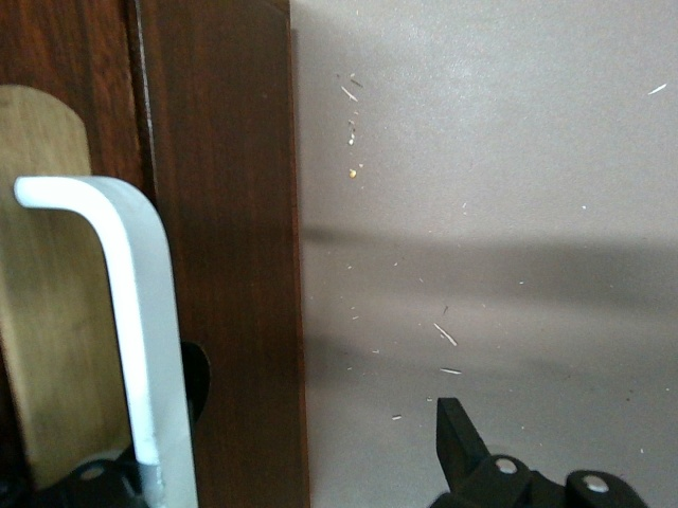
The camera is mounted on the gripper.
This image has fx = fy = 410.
| the white handle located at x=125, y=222 alignment move from the tool axis (inches; use signs: + is right and up) | (-1.5, 3.0) |
